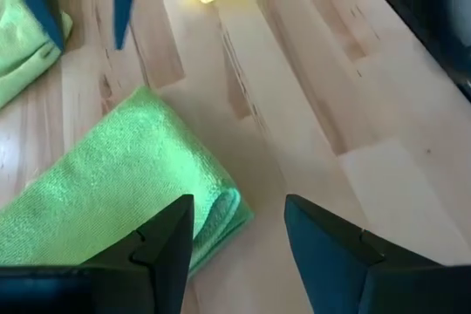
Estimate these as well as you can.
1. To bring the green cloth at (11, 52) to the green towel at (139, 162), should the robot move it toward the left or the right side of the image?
Right
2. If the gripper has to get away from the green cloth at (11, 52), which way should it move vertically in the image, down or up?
Down
